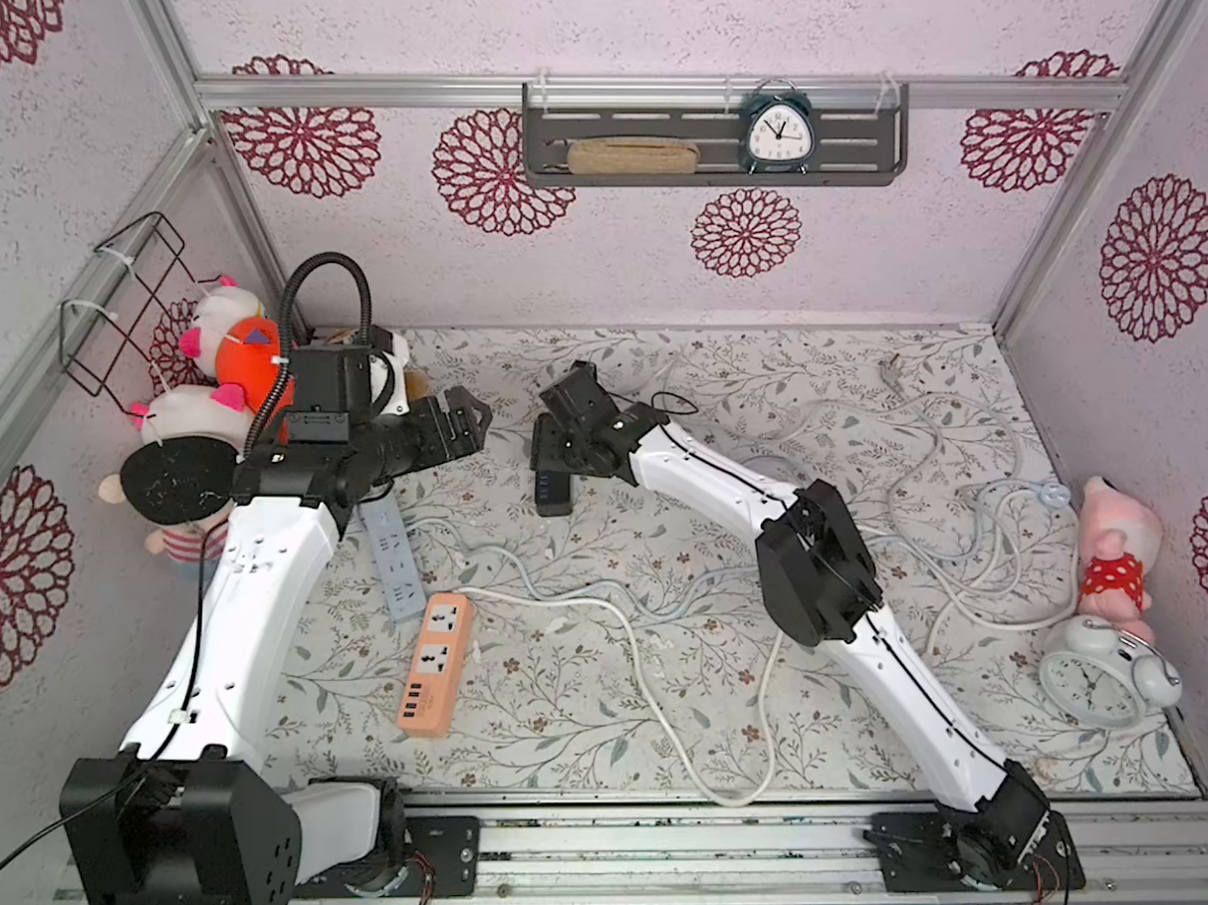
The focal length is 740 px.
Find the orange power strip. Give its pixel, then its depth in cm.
(429, 696), 83.0 cm
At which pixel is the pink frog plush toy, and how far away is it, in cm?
(1120, 534), 88.8 cm
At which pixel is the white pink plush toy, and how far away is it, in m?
(225, 308), 0.971 m
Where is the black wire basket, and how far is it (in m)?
(139, 285), 0.812 m
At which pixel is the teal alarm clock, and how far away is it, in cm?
(778, 131), 91.5 cm
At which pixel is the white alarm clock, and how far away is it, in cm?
(1096, 675), 78.7 cm
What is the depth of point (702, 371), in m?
1.187
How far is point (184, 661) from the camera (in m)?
0.442
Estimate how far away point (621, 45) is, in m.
0.920
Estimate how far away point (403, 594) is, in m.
0.914
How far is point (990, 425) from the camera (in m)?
1.118
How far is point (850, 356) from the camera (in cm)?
121.2
